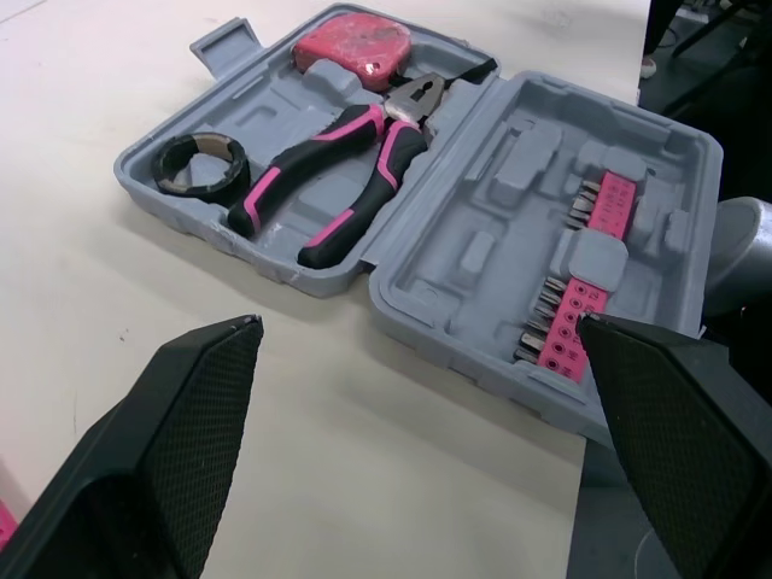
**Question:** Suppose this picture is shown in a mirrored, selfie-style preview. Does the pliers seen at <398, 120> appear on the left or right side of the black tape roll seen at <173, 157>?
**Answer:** Left

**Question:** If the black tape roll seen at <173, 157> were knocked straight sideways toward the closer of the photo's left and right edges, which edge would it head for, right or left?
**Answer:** Left

